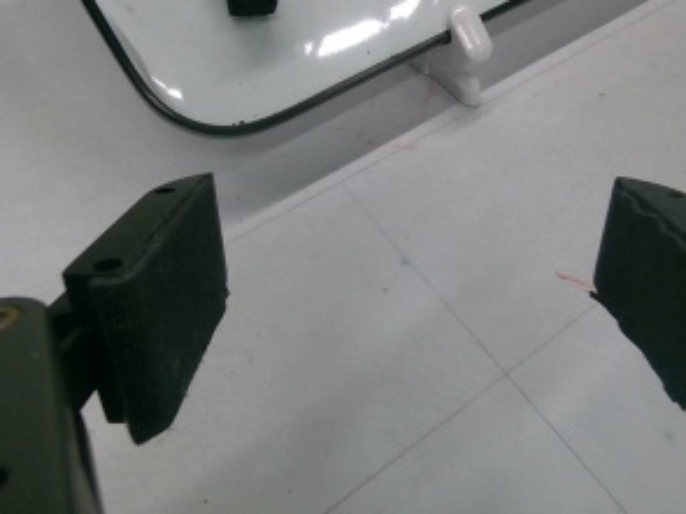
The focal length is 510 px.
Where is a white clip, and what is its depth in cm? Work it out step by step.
Position in the image: (447, 61)
Endpoints: (444, 86), (487, 30)
Span in the image = sqrt((487 - 444)^2 + (86 - 30)^2) = 71 px
True span ≈ 2.9 cm
Depth = focal length * true span / span in the image = 510 * 2.9 / 71 = 20.8 cm
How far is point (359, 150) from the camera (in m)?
0.203
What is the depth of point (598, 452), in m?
0.142
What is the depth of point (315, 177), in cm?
19.5
